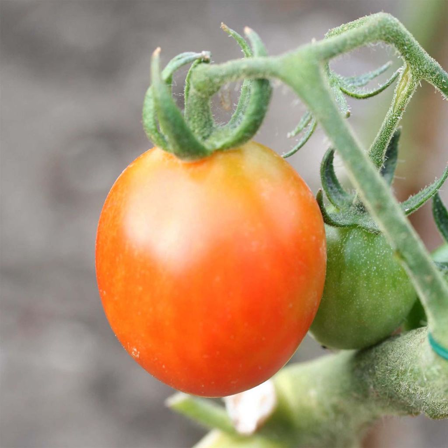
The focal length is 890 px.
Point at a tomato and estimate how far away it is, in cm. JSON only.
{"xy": [210, 265], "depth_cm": 13.9}
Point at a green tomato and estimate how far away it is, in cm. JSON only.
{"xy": [361, 291], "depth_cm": 17.1}
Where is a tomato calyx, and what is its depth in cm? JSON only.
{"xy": [197, 108], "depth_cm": 14.8}
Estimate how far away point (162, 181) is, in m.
0.144
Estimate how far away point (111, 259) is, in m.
0.148
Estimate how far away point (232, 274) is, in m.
0.140
